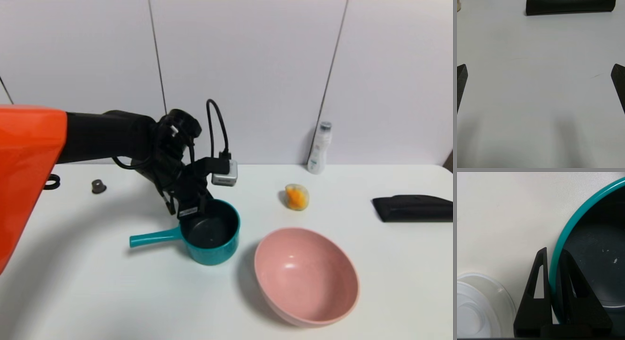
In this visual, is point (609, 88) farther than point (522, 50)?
No

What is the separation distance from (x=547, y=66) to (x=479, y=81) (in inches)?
3.92

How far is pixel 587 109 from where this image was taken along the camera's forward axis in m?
0.224

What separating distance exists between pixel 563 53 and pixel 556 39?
42 millimetres

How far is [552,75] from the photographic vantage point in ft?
0.865

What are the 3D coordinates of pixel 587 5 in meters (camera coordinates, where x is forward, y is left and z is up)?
(0.385, -0.094, 0.158)

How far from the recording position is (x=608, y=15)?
0.389 metres

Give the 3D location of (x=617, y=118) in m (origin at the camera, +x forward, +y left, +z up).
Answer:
(0.216, -0.083, -0.038)

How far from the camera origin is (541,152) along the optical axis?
0.186 m

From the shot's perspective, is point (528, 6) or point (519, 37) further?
point (528, 6)

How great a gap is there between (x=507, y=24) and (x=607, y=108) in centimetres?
25.2

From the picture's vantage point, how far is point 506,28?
0.356 meters

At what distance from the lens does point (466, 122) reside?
208 mm

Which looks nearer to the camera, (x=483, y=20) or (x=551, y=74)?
(x=551, y=74)

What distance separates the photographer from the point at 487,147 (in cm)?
18.9

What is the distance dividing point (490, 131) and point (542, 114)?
6.1cm

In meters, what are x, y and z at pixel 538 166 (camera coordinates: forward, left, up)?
(0.177, 0.003, -0.076)

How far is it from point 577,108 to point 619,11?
0.923 feet

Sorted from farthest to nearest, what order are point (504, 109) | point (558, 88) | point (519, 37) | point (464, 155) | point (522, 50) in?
point (519, 37), point (522, 50), point (558, 88), point (504, 109), point (464, 155)

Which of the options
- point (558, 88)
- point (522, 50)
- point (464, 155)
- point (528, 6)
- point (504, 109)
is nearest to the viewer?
point (464, 155)

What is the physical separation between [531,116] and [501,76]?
79 mm

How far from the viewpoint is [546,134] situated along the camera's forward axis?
20.1 cm

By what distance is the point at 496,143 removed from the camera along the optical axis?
0.630 ft
